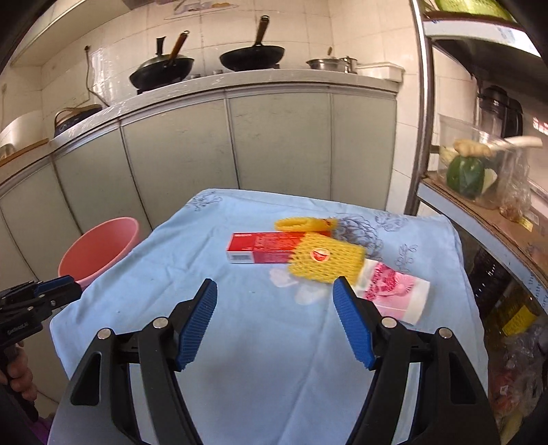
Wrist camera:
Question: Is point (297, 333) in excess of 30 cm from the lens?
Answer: no

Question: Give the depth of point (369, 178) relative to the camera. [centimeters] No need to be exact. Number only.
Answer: 93

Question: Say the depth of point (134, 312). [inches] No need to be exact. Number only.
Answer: 8

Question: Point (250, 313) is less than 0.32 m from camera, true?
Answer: yes

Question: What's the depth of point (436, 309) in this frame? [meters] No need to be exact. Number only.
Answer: 0.17

